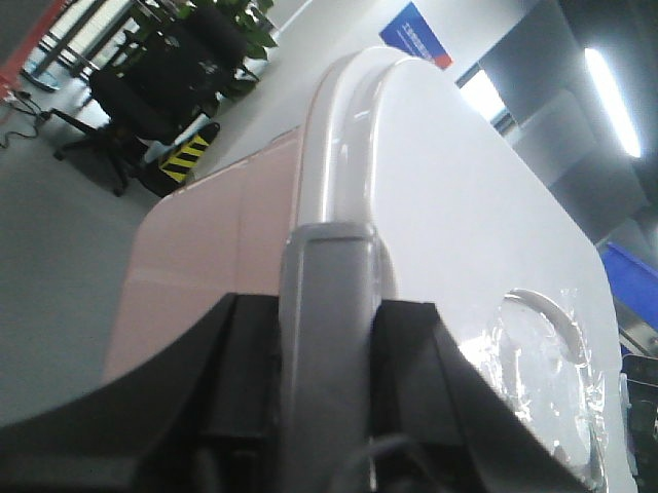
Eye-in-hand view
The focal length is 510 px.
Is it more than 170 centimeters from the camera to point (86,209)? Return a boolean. true
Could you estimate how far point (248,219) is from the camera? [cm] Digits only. 22.3
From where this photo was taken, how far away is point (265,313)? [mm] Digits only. 104
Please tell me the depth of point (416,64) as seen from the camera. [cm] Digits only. 21.7
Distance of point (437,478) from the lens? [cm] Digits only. 7.1
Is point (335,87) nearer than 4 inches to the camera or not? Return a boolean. false
